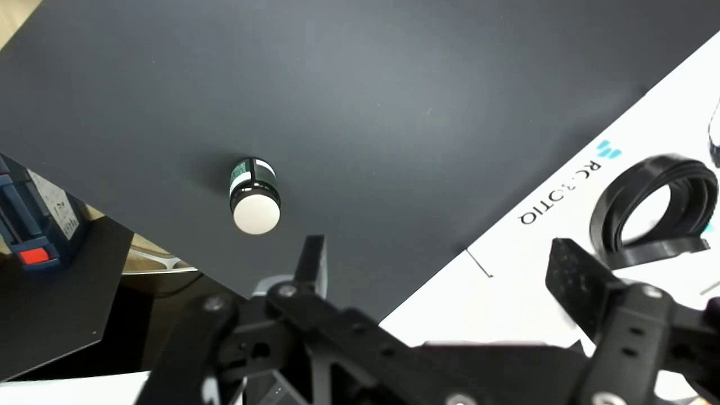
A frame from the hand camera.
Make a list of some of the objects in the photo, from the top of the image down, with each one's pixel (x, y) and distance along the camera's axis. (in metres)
small pill bottle: [255, 200]; 0.490 m
blue plastic case: [44, 225]; 1.039 m

